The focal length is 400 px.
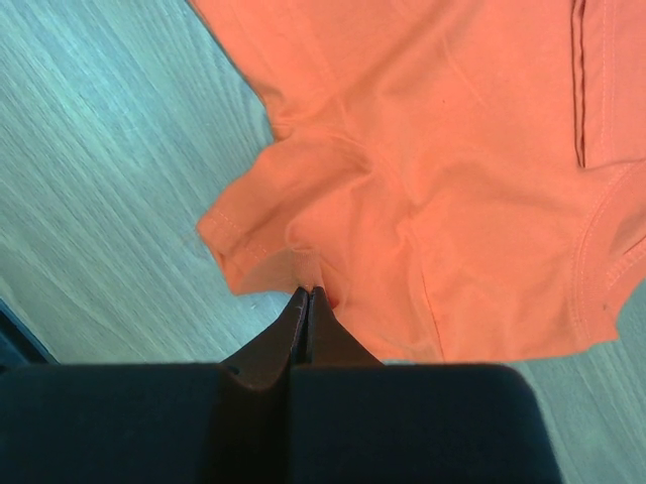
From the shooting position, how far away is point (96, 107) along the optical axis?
209mm

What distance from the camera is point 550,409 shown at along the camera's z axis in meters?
0.283

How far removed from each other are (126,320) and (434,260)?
0.191 metres

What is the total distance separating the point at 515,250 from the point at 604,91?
0.345 ft

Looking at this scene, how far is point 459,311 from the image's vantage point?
0.249 meters

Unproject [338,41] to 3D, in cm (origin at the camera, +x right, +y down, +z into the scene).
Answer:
(0.7, -10.9, 21.1)

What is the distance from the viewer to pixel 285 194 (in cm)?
22.0

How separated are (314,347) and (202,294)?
16.6 cm

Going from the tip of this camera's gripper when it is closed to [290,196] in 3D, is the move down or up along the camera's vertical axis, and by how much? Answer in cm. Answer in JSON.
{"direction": "up", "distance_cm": 4.6}

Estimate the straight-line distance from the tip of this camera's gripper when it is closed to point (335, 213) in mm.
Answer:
76

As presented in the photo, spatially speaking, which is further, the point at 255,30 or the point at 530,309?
the point at 530,309

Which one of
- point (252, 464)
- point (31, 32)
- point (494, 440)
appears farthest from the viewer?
point (31, 32)

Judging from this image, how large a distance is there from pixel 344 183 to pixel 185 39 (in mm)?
113

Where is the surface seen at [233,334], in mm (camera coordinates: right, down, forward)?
(-57, 56, 246)

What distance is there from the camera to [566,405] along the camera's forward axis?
11.16 inches

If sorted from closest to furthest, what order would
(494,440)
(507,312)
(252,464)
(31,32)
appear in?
(494,440), (252,464), (31,32), (507,312)

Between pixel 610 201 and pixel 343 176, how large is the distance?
6.78 inches

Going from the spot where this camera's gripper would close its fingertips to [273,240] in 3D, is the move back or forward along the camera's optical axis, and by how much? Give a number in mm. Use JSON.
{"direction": "forward", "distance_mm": 75}

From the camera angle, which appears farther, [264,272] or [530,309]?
[530,309]

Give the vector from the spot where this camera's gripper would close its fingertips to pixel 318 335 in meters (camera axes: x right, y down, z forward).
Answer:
(0.004, 0.003, -0.052)

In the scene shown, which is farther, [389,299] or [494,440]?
[389,299]

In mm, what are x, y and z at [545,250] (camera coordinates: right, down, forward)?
(141, 4, 252)

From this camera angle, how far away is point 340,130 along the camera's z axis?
0.715 feet

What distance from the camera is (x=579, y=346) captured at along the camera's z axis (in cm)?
25.5

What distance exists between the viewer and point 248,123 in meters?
0.219

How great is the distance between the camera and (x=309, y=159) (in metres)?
0.218

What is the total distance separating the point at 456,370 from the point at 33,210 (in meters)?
0.255
